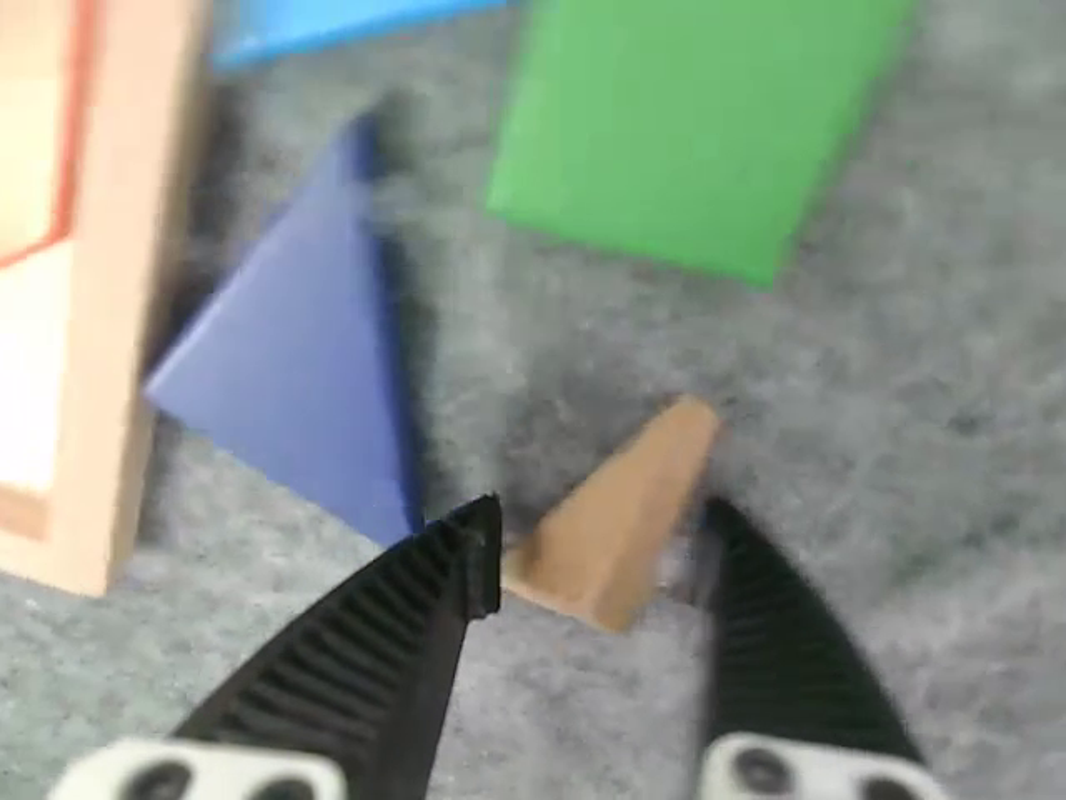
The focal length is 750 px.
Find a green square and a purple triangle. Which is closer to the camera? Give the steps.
Green square: pixel (692, 125), depth ≈ 7.5 cm
Purple triangle: pixel (302, 369), depth ≈ 9.7 cm
Compare the depths: 7.5 < 9.7
Answer: green square
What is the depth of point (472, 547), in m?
0.11
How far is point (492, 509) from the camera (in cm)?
11.2
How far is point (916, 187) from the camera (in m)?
0.09
